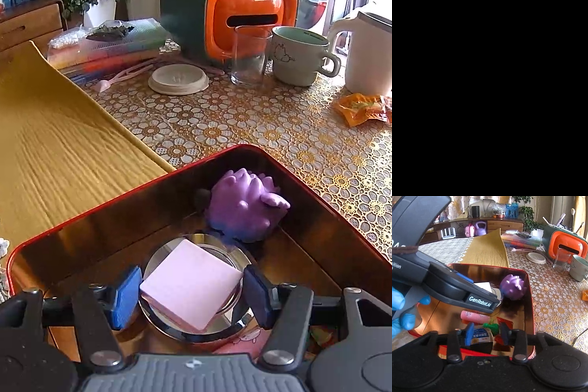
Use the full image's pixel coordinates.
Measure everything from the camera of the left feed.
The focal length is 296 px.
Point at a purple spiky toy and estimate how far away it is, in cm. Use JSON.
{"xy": [245, 210], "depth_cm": 17.5}
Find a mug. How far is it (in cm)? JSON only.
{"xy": [300, 57], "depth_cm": 35.2}
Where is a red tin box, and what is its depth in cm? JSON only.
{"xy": [85, 222], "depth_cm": 16.5}
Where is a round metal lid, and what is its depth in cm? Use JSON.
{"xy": [231, 326], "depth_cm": 15.0}
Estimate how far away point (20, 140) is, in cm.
31.2
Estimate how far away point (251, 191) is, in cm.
17.7
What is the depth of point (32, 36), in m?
1.126
